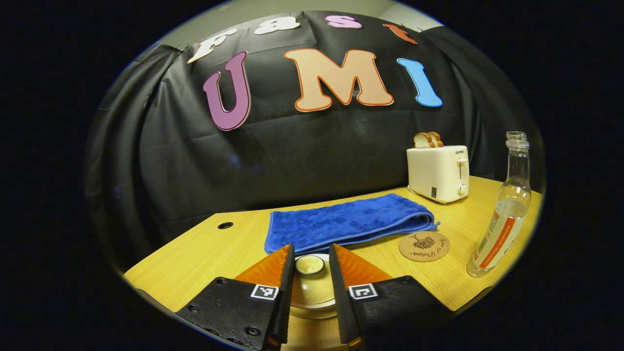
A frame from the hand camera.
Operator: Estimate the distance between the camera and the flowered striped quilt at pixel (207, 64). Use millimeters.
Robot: I don't see the flowered striped quilt anywhere in the frame.
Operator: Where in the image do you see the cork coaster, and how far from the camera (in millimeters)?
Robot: (424, 246), 175 millimeters
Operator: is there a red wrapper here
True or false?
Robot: false
